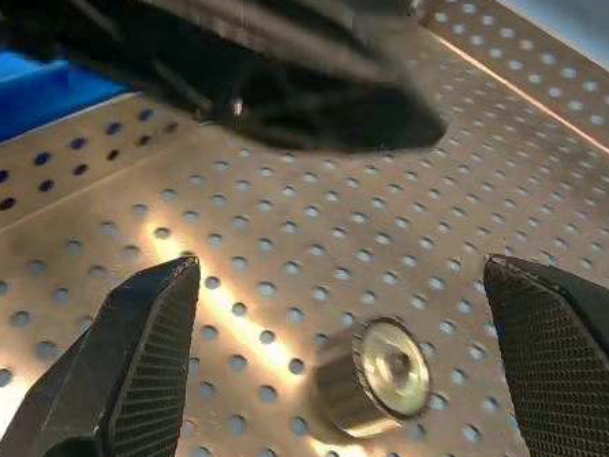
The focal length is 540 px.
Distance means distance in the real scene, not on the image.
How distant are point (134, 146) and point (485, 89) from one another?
0.242 m

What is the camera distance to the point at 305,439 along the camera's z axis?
18.9 centimetres

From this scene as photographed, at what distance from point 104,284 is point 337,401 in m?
0.097

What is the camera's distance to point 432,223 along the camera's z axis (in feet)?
0.898

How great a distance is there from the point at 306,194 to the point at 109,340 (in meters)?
0.193

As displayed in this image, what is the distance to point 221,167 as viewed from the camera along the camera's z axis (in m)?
0.254

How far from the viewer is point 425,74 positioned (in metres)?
0.355

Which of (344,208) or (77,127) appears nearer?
(77,127)

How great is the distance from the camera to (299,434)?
19.1 centimetres

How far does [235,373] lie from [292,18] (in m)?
0.148

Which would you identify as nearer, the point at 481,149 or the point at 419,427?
the point at 419,427

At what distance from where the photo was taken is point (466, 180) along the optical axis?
30.2 cm

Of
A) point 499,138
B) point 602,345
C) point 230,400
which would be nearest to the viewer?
point 602,345

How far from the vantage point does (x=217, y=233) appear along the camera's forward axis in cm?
23.1

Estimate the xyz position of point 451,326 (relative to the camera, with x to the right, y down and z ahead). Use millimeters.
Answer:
(64, 43, 240)

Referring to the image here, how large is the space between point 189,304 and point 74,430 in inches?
1.50

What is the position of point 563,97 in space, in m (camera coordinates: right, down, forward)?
(0.169, -0.086, 0.356)

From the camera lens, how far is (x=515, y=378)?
3.70 inches

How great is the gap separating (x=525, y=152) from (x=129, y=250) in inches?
9.64

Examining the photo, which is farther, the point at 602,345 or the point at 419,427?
the point at 419,427

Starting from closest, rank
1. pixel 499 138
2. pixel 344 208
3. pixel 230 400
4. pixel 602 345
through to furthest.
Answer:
pixel 602 345
pixel 230 400
pixel 344 208
pixel 499 138

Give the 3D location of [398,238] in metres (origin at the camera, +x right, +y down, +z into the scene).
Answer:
(0.044, 0.004, 0.260)

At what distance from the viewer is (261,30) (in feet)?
0.248
